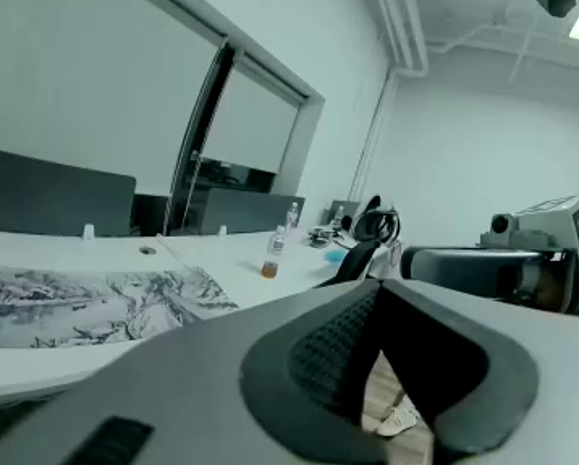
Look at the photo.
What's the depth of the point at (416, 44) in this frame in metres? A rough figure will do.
1.7 meters
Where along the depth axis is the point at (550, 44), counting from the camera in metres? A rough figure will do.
1.1 meters
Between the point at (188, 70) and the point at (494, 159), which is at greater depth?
the point at (494, 159)
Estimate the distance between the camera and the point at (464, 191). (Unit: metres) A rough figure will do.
2.2 meters
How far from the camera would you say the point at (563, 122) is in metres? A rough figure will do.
1.4 meters
